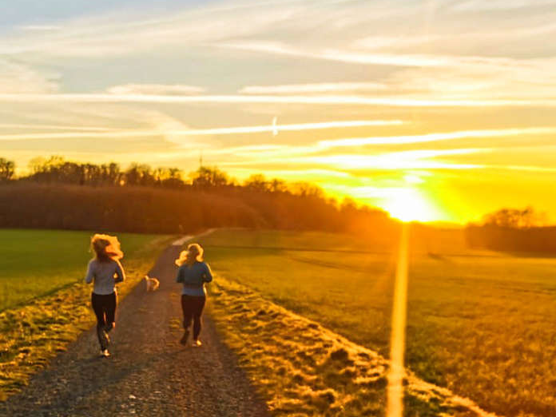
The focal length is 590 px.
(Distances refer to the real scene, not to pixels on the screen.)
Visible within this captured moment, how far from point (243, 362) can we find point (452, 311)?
16.2 metres

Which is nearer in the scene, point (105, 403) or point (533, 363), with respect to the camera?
point (105, 403)

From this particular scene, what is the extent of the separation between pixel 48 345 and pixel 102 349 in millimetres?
2042

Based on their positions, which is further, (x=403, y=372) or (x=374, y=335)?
(x=374, y=335)

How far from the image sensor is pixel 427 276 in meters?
51.7

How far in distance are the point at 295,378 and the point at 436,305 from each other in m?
18.7

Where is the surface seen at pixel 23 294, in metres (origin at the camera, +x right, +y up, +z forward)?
(-11.83, -4.01, 25.49)

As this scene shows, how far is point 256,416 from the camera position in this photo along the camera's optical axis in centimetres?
971

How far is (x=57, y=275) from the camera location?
120ft

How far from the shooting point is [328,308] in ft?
84.1

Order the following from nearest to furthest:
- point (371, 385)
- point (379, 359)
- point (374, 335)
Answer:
point (371, 385)
point (379, 359)
point (374, 335)

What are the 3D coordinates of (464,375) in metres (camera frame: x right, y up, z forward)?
(4.27, -3.98, 14.42)

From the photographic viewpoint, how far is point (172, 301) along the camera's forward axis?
24106 millimetres

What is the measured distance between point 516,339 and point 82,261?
131ft

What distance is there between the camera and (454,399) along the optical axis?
468 inches

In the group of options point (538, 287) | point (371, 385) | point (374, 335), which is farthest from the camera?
point (538, 287)

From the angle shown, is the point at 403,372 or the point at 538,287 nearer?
the point at 403,372

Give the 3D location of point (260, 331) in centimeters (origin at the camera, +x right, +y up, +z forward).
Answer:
(-62, -395, 1852)

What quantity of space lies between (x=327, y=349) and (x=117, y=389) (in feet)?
22.7

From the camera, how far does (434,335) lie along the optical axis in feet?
66.8

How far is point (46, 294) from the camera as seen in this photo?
86.4 ft

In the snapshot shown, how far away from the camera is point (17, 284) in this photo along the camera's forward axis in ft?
98.1

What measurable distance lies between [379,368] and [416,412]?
324cm
